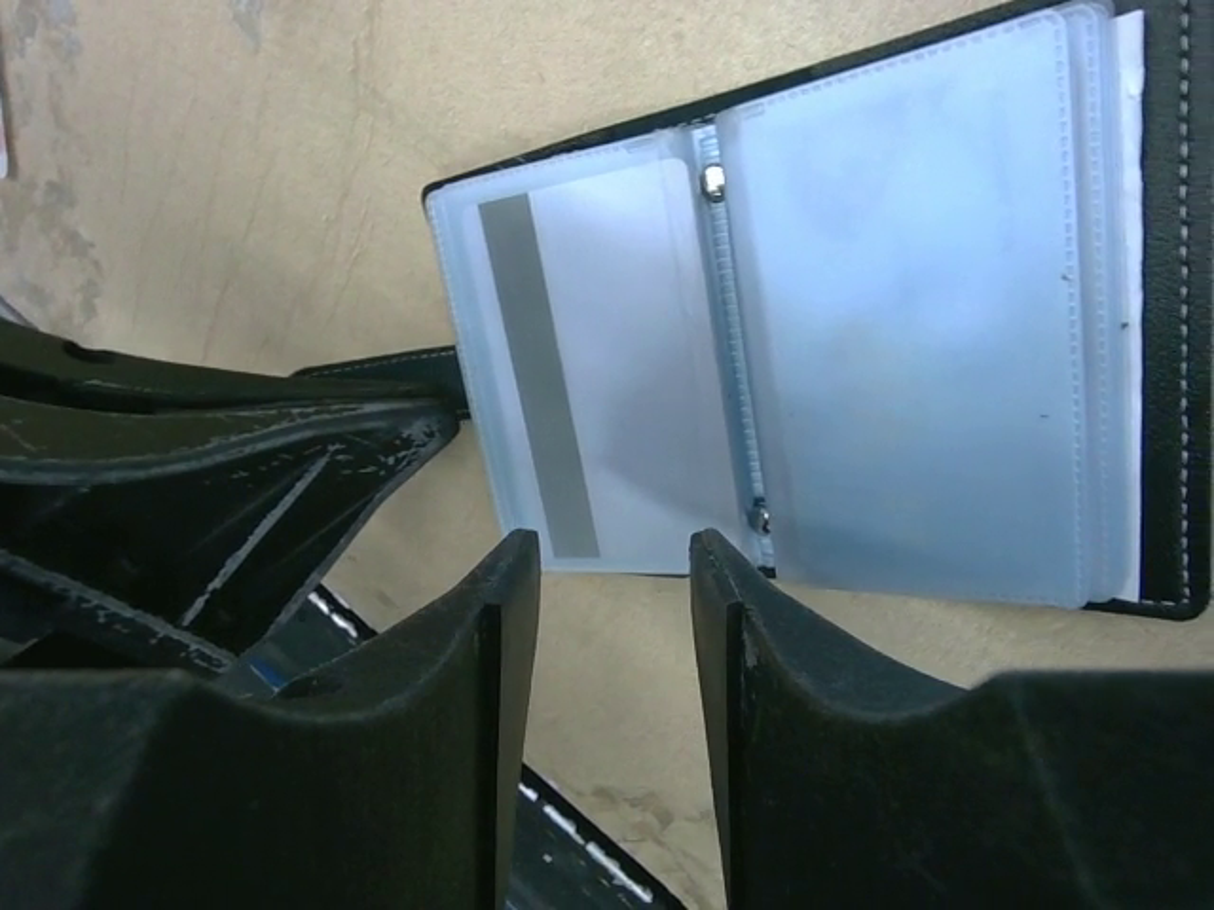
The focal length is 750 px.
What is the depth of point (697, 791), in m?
0.212
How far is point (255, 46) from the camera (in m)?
0.215
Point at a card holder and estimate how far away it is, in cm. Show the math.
Pixel: (740, 412)
Opposite edges: (470, 389), (1175, 298)
Size in pixels = sqrt((1175 - 470)^2 + (389 - 298)^2) = 711 px
True size: about 14.4 cm
Depth = focal length * true size / size in pixels = 750 * 14.4 / 711 = 15.2 cm
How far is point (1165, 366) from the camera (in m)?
0.116
